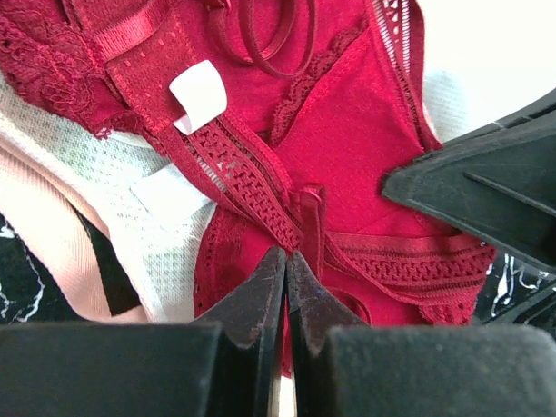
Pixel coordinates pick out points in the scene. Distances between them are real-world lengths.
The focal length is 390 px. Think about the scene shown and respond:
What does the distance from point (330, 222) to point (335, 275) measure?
25 millimetres

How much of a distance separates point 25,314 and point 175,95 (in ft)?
0.335

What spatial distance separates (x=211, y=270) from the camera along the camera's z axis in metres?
0.160

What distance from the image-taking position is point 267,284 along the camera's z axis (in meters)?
0.104

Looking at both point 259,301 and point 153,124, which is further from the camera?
point 153,124

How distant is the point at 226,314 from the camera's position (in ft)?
0.276

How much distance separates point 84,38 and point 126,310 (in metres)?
0.103

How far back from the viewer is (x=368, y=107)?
0.166m

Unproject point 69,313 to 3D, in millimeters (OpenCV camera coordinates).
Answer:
(-84, 42, 160)

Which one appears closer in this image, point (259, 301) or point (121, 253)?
point (259, 301)

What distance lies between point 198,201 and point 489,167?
0.121m

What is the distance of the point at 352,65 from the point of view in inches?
6.24

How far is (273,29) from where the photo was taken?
5.82 inches

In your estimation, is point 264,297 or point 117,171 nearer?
point 264,297

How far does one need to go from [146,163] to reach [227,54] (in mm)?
51

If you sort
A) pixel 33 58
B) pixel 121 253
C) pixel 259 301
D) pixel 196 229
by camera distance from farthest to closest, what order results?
pixel 196 229, pixel 121 253, pixel 33 58, pixel 259 301

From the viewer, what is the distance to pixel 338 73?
0.517ft

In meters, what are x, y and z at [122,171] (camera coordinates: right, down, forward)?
(-0.058, -0.014, 0.148)

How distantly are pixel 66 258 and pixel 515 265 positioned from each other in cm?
35.2

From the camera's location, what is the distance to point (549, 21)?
286mm

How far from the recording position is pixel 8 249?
0.144m

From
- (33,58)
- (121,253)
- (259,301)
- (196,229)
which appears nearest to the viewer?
(259,301)

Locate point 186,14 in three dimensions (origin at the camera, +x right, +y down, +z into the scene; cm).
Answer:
(-3.1, -6.6, 13.4)
